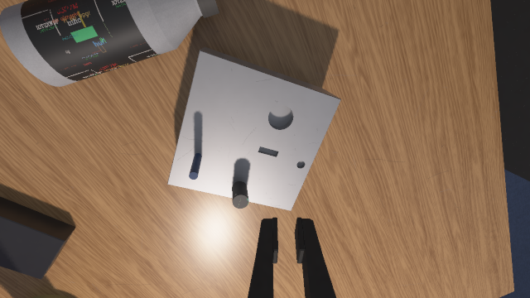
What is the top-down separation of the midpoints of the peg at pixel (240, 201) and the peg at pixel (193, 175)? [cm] 5 cm
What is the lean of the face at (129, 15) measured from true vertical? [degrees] 87 degrees
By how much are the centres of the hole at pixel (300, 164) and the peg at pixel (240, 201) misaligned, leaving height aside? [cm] 6 cm
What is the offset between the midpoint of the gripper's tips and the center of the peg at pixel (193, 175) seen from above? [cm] 6 cm
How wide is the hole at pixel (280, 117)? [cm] 2 cm
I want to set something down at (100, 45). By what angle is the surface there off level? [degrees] 26 degrees
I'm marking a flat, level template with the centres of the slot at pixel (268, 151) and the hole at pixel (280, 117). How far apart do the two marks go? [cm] 3 cm
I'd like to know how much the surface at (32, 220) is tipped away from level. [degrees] 90 degrees
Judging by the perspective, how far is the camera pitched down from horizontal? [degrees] 65 degrees
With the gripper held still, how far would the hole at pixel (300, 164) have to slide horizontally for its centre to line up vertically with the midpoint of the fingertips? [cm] 5 cm
